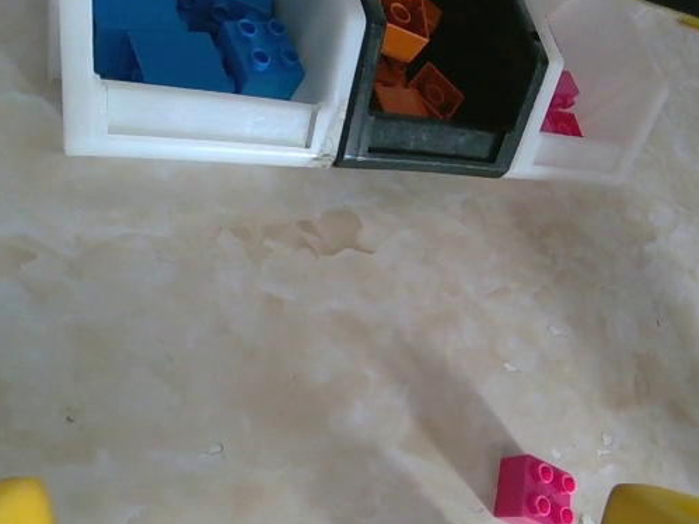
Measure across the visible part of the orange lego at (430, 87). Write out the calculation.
True size ≈ 3.1 cm
Edges: (417, 74), (454, 111)
Size in pixels = sqrt((454 - 417)^2 + (111 - 74)^2) = 52 px
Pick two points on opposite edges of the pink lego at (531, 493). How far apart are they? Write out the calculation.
True size ≈ 3.6 cm
Edges: (498, 489), (570, 499)
Size in pixels = sqrt((570 - 498)^2 + (499 - 489)^2) = 73 px
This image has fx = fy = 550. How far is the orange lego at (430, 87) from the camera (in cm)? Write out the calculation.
Distance = focal length * true size / size in pixels = 550 * 3.1 / 52 = 32.8 cm
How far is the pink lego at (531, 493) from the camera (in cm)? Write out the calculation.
Distance = focal length * true size / size in pixels = 550 * 3.6 / 73 = 27.1 cm
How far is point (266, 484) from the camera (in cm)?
23.0
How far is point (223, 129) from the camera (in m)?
0.235
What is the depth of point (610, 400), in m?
0.349
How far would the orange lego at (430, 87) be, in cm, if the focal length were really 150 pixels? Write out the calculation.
Distance = focal length * true size / size in pixels = 150 * 3.1 / 52 = 8.9 cm
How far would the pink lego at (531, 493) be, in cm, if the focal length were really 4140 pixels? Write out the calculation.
Distance = focal length * true size / size in pixels = 4140 * 3.6 / 73 = 204.2 cm
